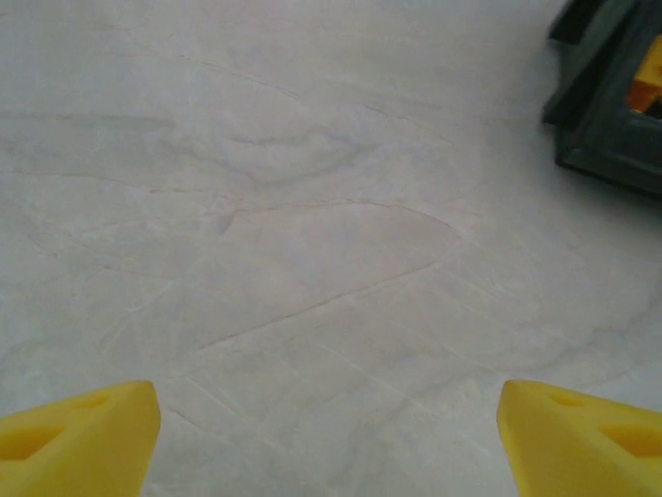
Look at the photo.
additional distance the spot at pixel x=453, y=84 beyond the spot at pixel x=289, y=239: 71 millimetres.
viewer distance to the spot at pixel x=150, y=440: 90 millimetres.
the spot at pixel x=396, y=138 camera distance: 208 millimetres.
